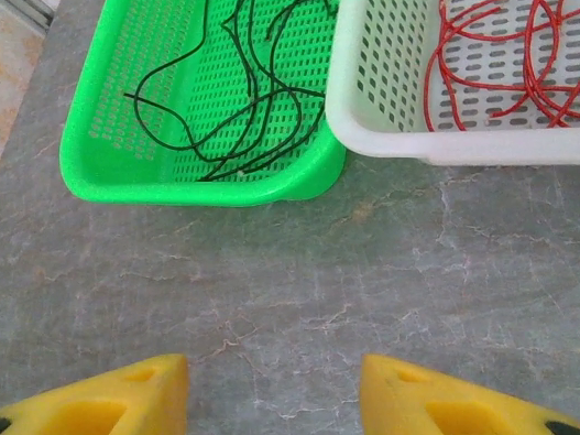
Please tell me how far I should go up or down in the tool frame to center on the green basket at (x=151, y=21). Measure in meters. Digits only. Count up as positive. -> 0.057
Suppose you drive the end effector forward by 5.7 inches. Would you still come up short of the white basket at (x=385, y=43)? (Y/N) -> Y
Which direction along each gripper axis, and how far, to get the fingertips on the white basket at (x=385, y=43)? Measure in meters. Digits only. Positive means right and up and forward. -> [0.075, 0.049, 0.242]
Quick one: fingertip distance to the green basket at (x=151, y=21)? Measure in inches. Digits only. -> 17.2
